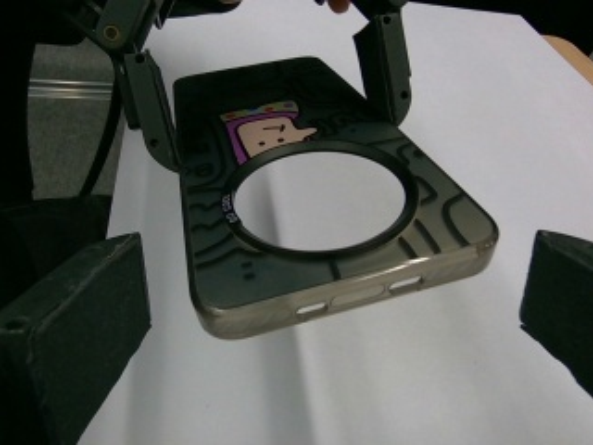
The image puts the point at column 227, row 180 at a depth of 12.6 cm.
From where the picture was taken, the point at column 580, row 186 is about 33.8 cm away.
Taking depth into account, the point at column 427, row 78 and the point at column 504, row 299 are 25.3 cm apart.
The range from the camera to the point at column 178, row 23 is 39.4 cm.
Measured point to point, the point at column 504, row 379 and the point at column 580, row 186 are 21.3 cm apart.
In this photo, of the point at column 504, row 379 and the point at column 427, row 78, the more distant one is the point at column 427, row 78.
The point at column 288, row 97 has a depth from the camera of 17.2 cm.
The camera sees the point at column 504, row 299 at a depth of 24.8 cm.
